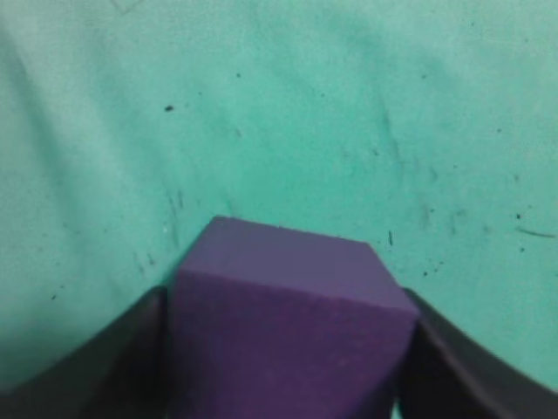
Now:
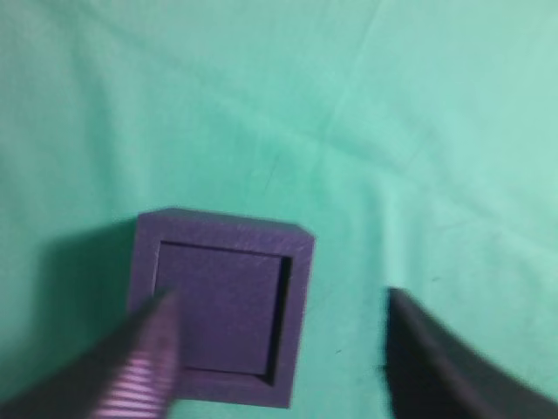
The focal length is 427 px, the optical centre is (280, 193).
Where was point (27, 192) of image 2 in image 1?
out of view
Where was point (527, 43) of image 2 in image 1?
out of view
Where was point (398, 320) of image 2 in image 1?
on the gripper
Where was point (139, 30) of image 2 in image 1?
out of view
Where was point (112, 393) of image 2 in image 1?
on the gripper
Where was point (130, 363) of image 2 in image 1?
on the gripper
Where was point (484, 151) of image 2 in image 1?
out of view
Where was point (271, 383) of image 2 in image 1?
out of view
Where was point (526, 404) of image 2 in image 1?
on the gripper
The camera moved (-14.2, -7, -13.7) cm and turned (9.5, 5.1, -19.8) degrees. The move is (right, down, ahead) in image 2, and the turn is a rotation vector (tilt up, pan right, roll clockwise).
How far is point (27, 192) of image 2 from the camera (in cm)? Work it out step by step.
In image 1: out of view, so can't triangulate
Depth by eye ≈ 26.8 cm
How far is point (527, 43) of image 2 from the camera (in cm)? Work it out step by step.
In image 1: out of view, so can't triangulate
Depth by eye ≈ 28.6 cm
